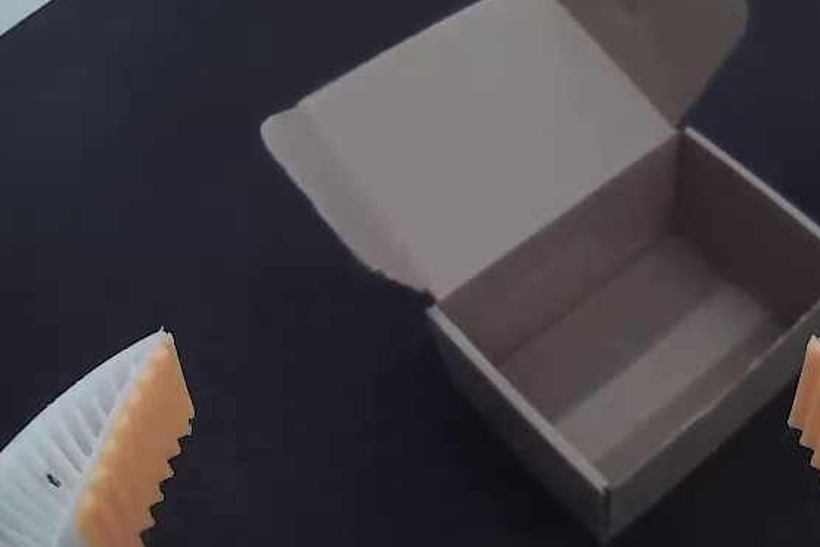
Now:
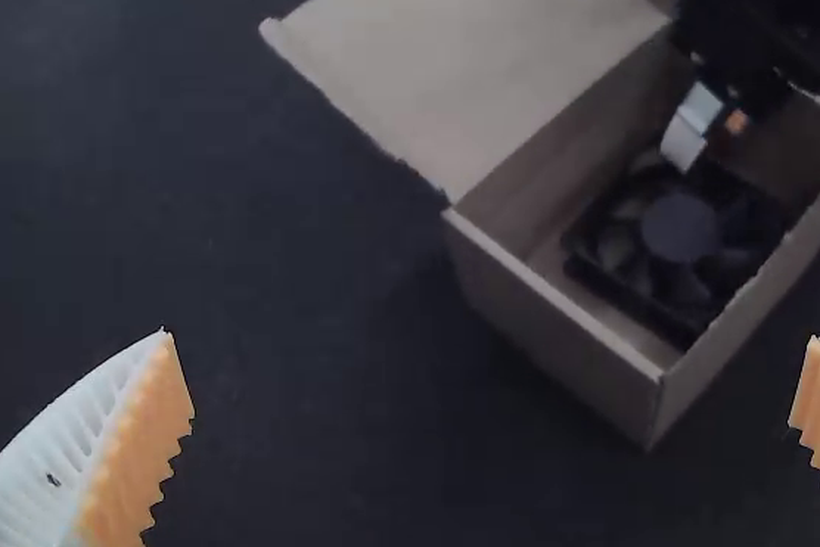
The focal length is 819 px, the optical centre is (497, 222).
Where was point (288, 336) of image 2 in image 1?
[292, 441]
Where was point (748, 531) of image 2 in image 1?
out of view
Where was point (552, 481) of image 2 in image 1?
out of view
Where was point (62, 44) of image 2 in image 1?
[65, 124]
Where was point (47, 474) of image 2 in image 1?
on the gripper
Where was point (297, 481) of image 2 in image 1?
out of view
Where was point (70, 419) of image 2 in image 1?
on the gripper
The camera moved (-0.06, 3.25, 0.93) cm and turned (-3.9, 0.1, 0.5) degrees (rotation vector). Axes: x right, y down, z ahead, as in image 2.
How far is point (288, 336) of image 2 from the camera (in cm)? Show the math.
Match in image 1: (292, 441)
Lens distortion: too large to triangulate
Estimated depth ≈ 43.9 cm
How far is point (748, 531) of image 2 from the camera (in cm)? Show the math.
Match in image 1: out of view, so can't triangulate
Estimated depth ≈ 34.7 cm
